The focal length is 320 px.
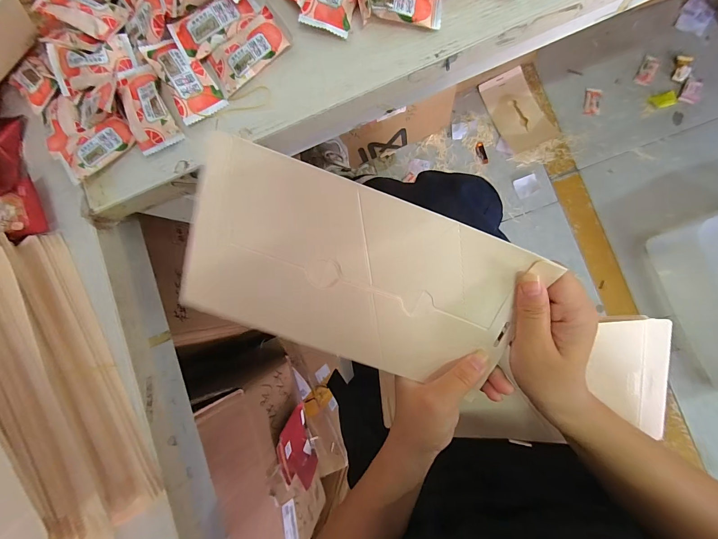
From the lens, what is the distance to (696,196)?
813 millimetres

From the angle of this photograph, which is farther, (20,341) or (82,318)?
(82,318)

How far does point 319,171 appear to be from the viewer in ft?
0.631

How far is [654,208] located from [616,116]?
0.880 ft

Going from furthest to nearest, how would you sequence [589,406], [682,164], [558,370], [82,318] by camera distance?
[682,164] > [82,318] > [589,406] > [558,370]

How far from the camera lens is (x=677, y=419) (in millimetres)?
830

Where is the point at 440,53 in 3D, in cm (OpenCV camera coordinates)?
(6.3, -16.5, 24.2)

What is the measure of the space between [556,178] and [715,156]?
37.0cm

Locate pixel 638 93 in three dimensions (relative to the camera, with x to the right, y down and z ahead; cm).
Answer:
(75.1, -47.1, 84.7)

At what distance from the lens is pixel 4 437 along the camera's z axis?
7.64 inches

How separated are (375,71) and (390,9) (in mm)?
40

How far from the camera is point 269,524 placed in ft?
1.666

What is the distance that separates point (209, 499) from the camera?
32.9 centimetres

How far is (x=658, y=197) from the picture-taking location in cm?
83.5

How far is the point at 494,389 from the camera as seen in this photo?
9.33 inches

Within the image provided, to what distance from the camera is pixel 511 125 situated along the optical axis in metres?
0.893

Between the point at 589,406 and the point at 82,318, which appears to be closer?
the point at 589,406

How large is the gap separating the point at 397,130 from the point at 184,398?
775 mm

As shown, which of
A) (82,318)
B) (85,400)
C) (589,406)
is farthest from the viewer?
(82,318)

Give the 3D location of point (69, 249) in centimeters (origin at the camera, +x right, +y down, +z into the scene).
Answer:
(-26.8, -1.8, 29.3)

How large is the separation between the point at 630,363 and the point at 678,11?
1131 millimetres

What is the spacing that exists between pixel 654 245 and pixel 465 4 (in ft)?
2.852

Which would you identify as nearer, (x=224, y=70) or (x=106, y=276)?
(x=224, y=70)
